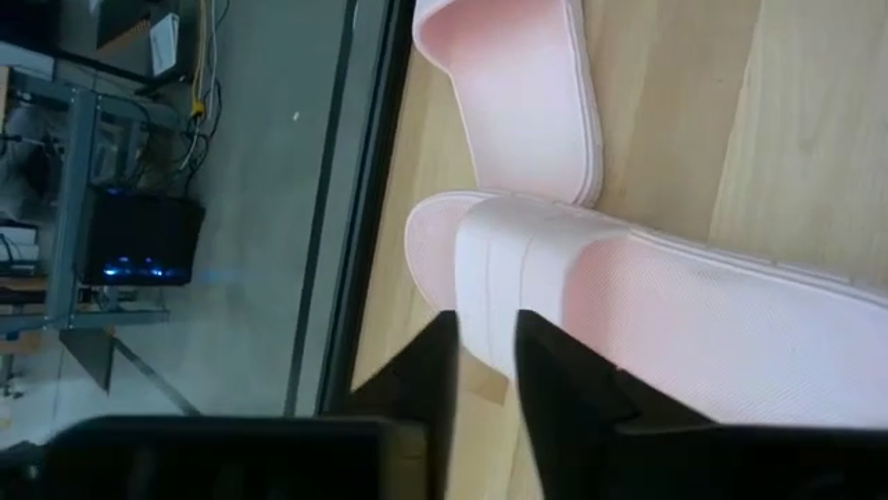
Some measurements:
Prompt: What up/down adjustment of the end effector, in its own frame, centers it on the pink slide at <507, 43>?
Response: up 8.4 centimetres

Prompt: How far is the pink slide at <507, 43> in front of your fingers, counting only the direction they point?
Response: 22.0 centimetres

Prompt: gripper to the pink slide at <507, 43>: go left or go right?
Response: right

